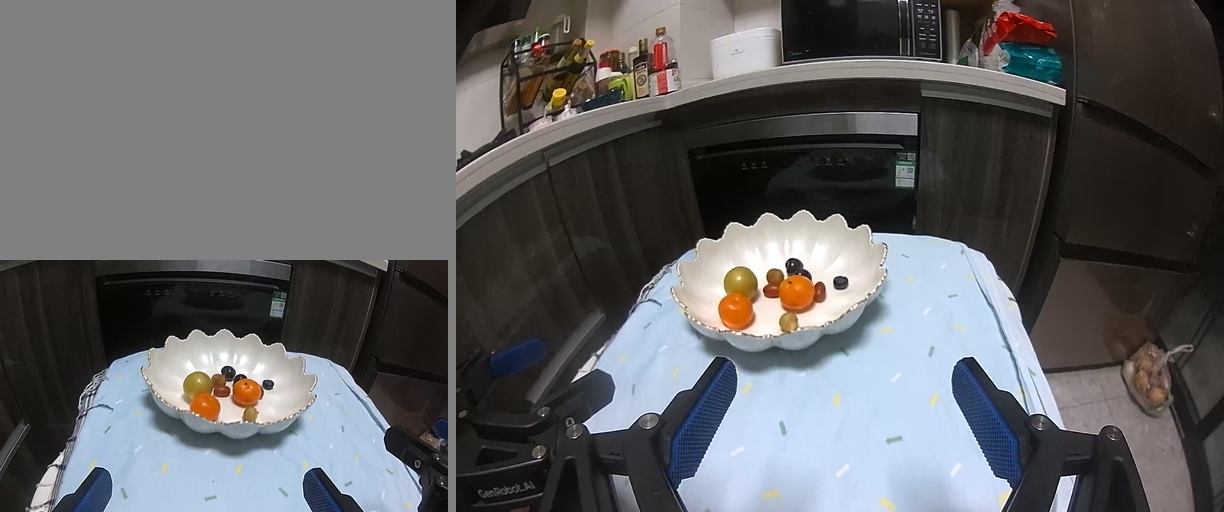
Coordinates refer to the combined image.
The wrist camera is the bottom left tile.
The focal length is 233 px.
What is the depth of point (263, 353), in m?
0.457
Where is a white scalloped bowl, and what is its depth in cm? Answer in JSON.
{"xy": [286, 369], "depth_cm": 42.1}
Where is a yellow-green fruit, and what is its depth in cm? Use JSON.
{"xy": [197, 384], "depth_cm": 35.5}
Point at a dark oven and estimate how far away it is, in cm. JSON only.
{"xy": [191, 304], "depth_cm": 63.7}
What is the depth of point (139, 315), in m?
0.653
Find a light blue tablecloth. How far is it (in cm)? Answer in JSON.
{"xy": [210, 506], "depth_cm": 24.6}
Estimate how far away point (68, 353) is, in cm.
56.1
